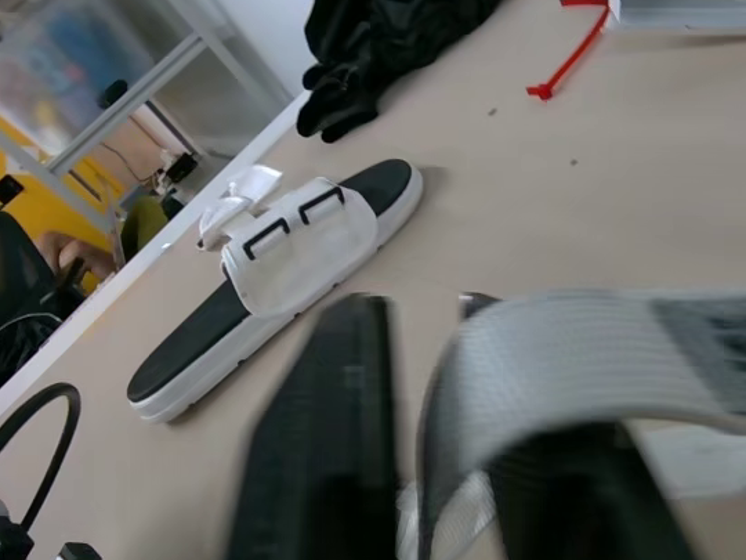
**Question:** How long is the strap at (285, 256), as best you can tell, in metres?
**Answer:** 0.101 metres.

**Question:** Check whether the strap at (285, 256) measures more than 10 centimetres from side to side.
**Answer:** No.

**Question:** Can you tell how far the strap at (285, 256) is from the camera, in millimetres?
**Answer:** 350 millimetres.

